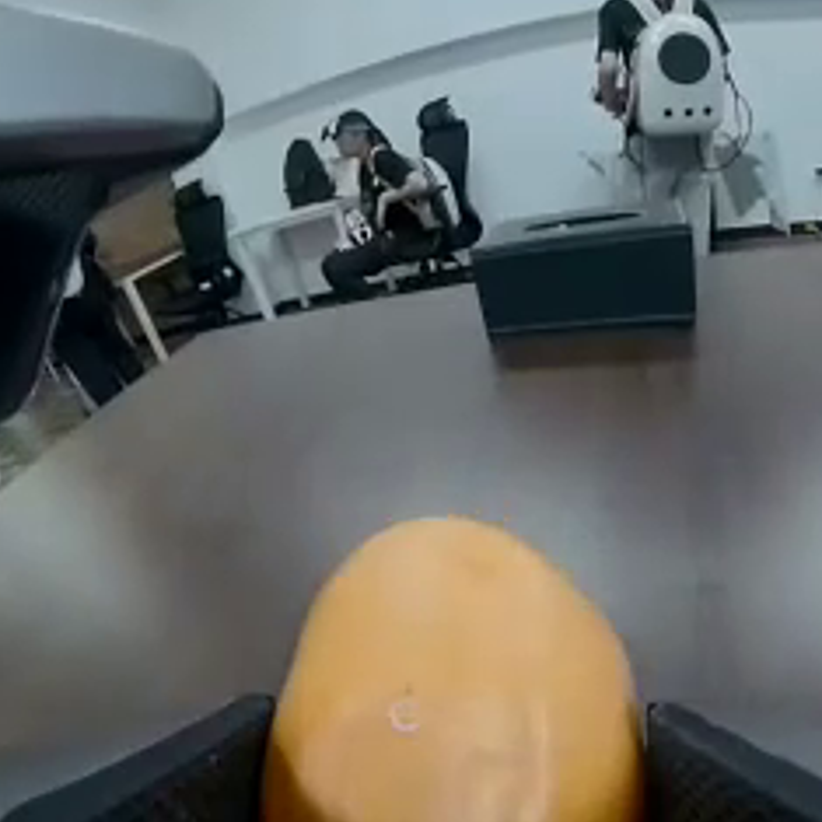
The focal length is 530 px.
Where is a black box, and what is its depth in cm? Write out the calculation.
Position in the image: (582, 271)
Opposite edges: (477, 278), (694, 265)
Apparent size = √((694 − 477)² + (278 − 265)²) = 217 px
Actual size ≈ 21.5 cm
Depth = focal length × actual size ÷ apparent size = 530 × 21.5 ÷ 217 = 52.5 cm
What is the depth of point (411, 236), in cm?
298.3
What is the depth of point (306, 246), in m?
4.125
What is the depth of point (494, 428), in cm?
41.6
